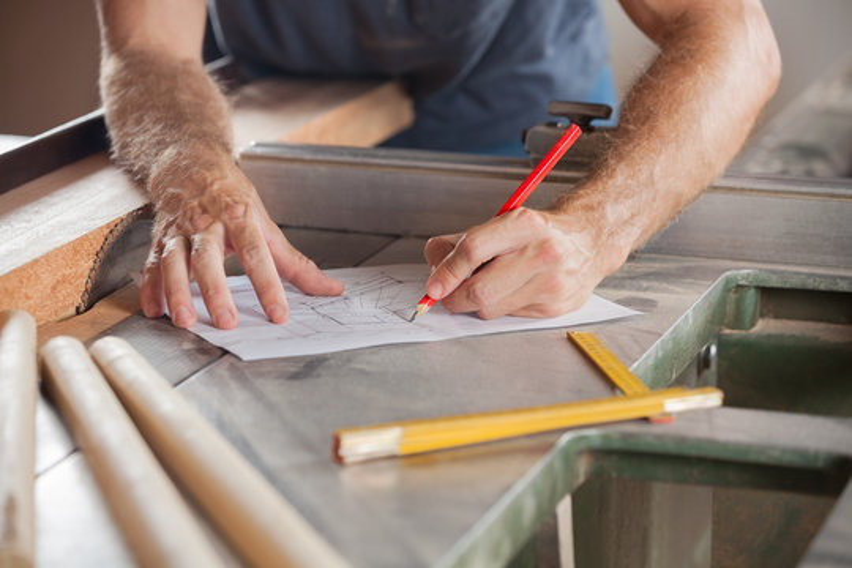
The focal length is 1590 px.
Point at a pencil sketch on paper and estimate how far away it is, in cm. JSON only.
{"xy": [363, 316], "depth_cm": 94.6}
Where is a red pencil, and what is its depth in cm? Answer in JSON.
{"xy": [521, 191], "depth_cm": 98.7}
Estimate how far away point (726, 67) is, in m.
1.08
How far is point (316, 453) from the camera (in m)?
0.78
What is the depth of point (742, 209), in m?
1.03
